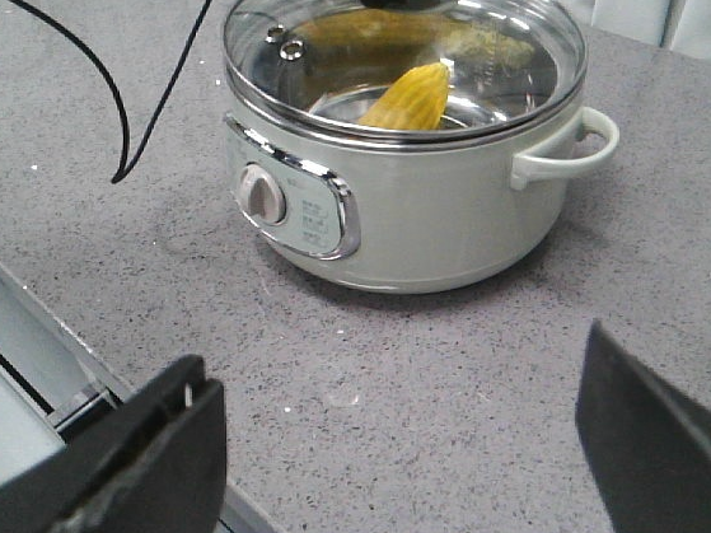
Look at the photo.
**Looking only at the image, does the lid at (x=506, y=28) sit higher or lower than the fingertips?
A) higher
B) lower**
A

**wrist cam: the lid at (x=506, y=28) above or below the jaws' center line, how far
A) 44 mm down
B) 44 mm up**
B

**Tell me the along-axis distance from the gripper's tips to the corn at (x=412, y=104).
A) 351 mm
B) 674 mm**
A

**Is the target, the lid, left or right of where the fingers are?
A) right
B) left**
A

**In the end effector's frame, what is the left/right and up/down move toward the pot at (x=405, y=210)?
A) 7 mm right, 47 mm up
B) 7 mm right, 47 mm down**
B

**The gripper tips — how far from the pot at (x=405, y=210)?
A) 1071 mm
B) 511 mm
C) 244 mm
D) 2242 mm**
C

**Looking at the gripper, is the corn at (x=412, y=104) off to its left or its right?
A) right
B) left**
A

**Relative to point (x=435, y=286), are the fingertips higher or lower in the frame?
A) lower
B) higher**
A

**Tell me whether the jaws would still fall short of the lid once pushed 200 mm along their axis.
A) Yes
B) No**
A

